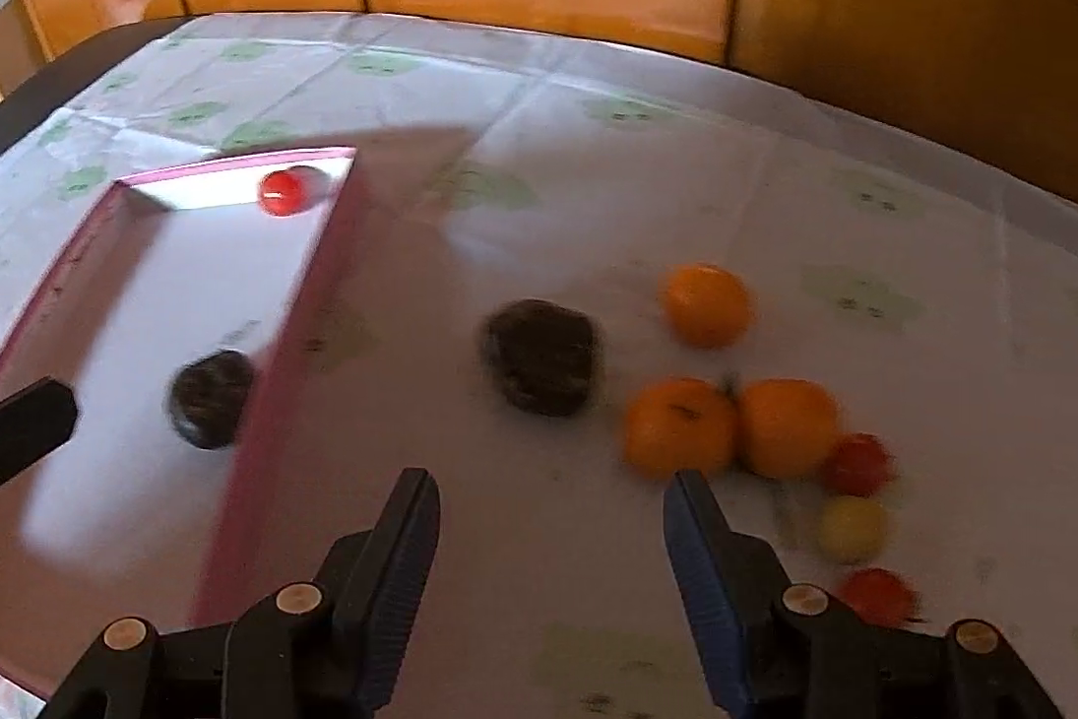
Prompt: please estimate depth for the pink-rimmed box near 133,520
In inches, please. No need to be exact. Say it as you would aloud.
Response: Eight inches.

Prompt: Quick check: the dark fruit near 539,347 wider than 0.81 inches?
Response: Yes.

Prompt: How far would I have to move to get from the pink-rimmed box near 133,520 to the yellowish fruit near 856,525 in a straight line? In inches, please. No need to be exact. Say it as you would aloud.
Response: Eleven inches.

